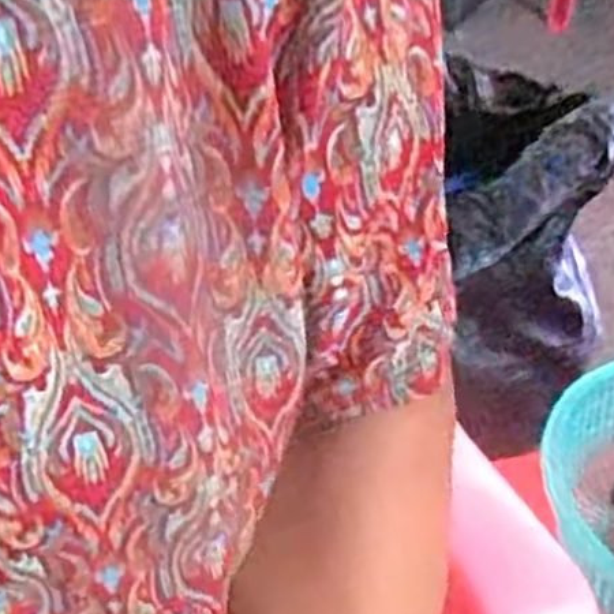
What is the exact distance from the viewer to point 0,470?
0.217 meters

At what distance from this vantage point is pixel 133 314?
22.2cm

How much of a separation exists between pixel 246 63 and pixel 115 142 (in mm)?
35

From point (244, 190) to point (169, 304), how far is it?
0.034 metres

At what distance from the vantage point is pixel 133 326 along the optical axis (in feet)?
0.731

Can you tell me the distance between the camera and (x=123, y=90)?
20.4cm

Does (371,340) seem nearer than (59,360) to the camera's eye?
No

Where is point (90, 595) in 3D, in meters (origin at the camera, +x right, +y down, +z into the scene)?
(-0.056, 0.075, 0.244)

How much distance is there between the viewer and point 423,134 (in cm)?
28.3

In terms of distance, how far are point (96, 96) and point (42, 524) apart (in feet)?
0.324

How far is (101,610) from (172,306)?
0.282 ft

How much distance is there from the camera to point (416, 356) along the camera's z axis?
1.029 feet

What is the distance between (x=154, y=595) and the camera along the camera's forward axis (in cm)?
25.3

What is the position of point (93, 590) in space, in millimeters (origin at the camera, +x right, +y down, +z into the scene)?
(-55, 73, 242)

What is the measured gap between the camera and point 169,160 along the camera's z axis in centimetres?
21.5

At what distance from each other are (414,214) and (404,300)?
1.04 inches

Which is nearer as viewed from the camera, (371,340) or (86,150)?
(86,150)

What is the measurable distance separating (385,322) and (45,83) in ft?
0.449

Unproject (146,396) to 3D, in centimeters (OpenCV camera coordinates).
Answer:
(-3.8, 2.2, 23.1)

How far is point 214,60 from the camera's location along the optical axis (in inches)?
8.75
